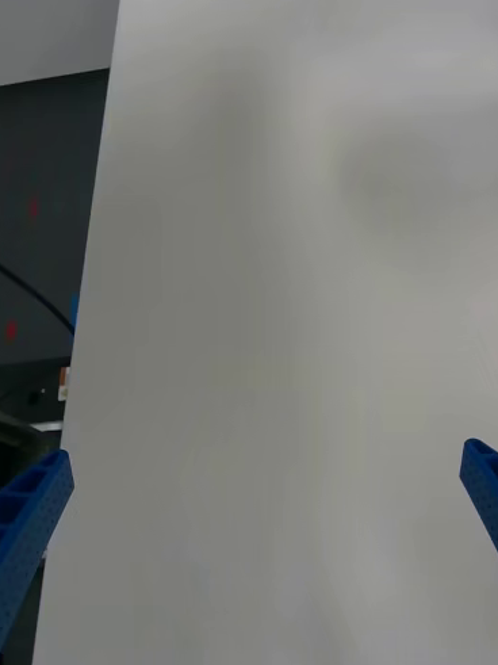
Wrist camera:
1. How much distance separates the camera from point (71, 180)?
Estimated at 170.8 centimeters.
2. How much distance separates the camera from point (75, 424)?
Estimated at 38.0 centimeters.
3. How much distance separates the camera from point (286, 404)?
Estimated at 38.1 centimeters.
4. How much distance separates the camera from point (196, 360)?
Estimated at 40.0 centimeters.
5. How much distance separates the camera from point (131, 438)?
Estimated at 37.4 centimeters.
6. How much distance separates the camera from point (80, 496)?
Estimated at 35.7 centimeters.
